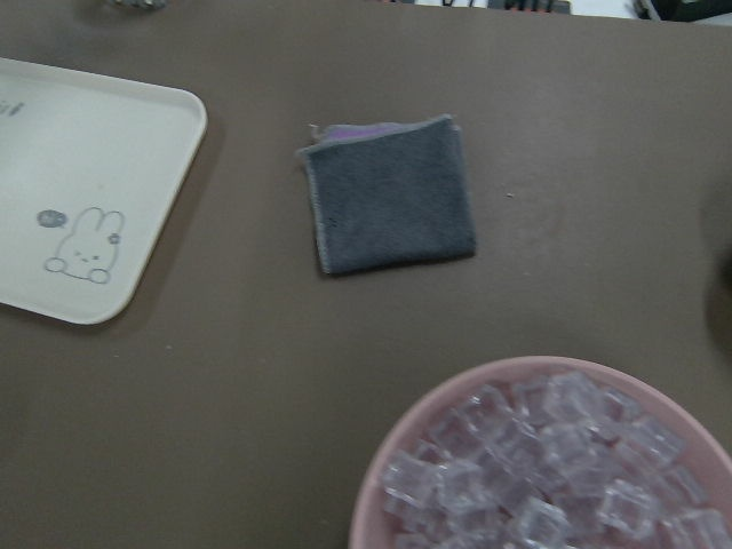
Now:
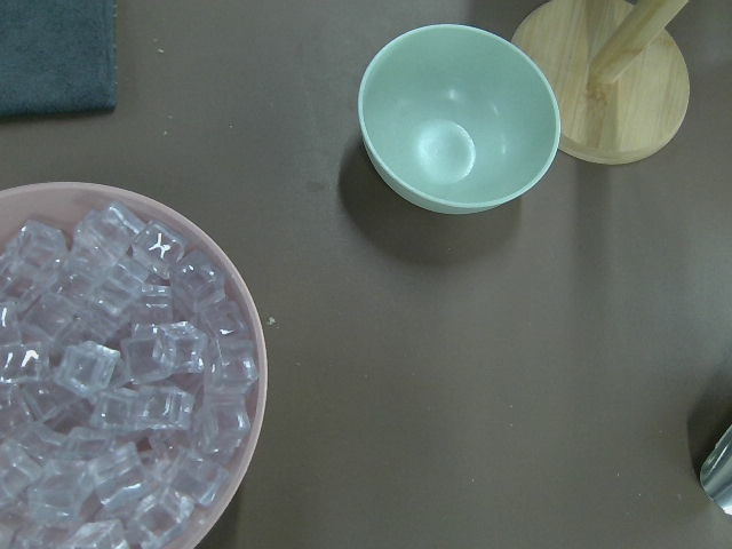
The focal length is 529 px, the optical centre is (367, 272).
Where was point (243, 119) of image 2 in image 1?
[594, 259]
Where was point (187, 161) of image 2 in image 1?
[548, 302]
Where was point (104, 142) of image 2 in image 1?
[470, 284]
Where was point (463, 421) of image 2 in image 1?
out of view
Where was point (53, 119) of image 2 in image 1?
[423, 264]
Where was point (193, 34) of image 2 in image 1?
[536, 179]
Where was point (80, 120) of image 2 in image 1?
[446, 264]
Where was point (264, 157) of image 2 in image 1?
[621, 296]
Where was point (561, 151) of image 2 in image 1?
out of view
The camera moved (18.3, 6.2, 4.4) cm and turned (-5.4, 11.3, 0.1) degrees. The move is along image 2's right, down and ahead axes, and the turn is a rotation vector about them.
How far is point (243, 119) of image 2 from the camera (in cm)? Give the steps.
Match in image 1: (594, 259)
Lens distortion: small
Without the rotation = (594, 259) rotated by (5.4, -11.3, -0.1) degrees = (480, 211)
Parallax in x = 480 - 243 = 237 px
Pixels from centre = 480 - 367 = 113 px
Depth = (focal length * move right - pixels from centre * move ahead) / parallax = (529 * 18.3 - 113 * 4.4) / 237 = (9680.7 - 497.2) / 237 = 9183.5 / 237 = 38.7 cm
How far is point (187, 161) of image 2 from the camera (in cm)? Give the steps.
Match in image 1: (548, 302)
Lens distortion: small
Without the rotation = (548, 302) rotated by (5.4, -11.3, -0.1) degrees = (437, 252)
Parallax in x = 437 - 187 = 250 px
Pixels from centre = 437 - 367 = 70 px
Depth = (focal length * move right - pixels from centre * move ahead) / parallax = (529 * 18.3 - 70 * 4.4) / 250 = (9680.7 - 308) / 250 = 9372.7 / 250 = 37.5 cm
